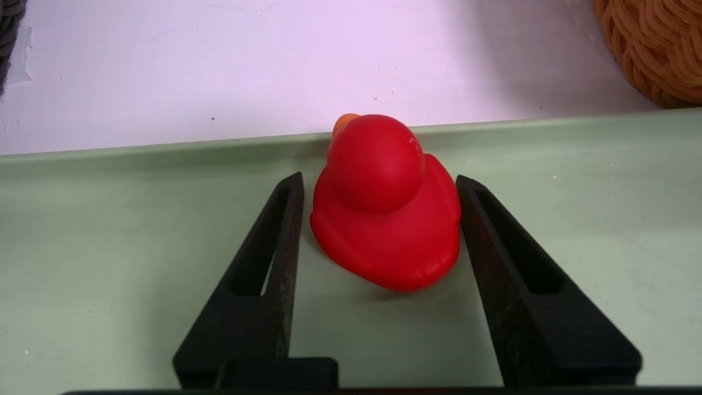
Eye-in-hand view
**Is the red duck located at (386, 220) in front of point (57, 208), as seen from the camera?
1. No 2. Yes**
2

